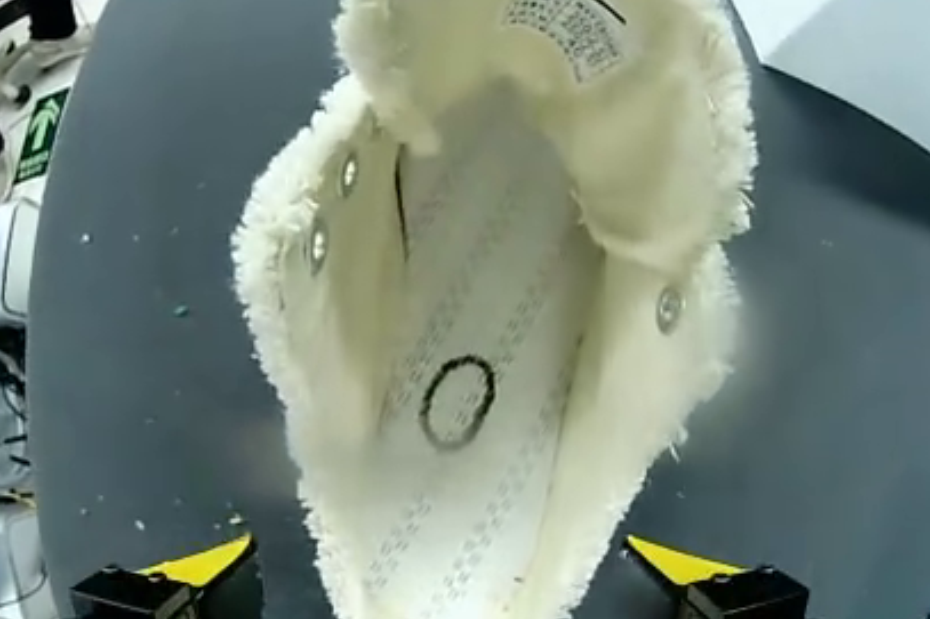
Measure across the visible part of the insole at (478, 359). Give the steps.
True size: about 6.1 cm
Opposite edges: (395, 350), (573, 371)
Size in pixels = sqrt((573 - 395)^2 + (371 - 350)^2) = 179 px
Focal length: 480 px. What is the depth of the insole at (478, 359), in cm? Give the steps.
Depth = focal length * true size / size in pixels = 480 * 6.1 / 179 = 16.4 cm
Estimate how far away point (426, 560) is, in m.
0.157
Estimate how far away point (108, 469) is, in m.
0.158
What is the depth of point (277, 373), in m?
0.079
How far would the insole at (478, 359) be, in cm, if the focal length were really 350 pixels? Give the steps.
Depth = focal length * true size / size in pixels = 350 * 6.1 / 179 = 11.9 cm
